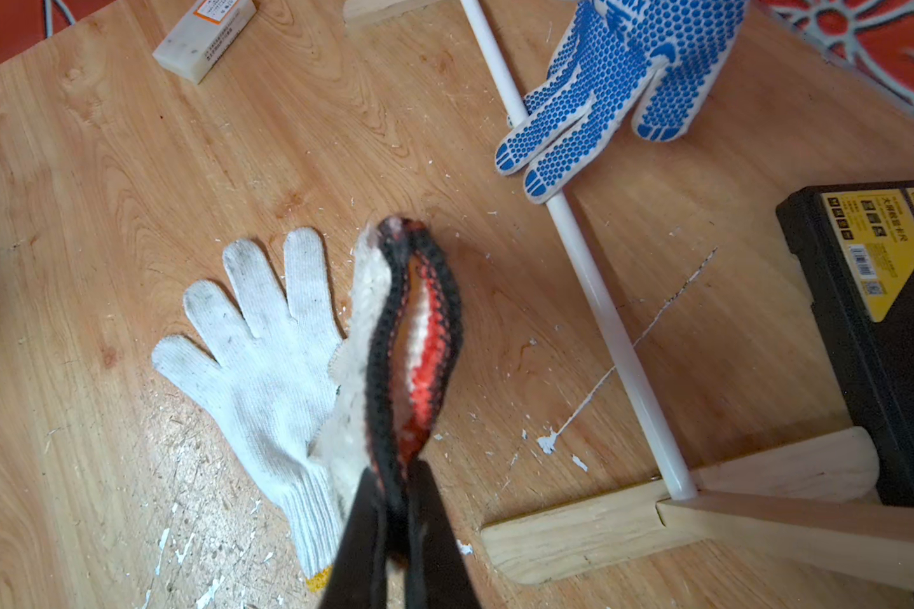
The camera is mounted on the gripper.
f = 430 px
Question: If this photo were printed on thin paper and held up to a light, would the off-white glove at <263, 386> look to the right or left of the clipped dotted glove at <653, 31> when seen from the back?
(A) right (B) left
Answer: A

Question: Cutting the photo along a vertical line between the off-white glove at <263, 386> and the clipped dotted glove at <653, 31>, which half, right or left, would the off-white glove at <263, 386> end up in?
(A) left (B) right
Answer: A

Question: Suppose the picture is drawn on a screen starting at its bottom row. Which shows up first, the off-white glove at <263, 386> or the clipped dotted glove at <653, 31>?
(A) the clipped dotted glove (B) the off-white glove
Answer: B

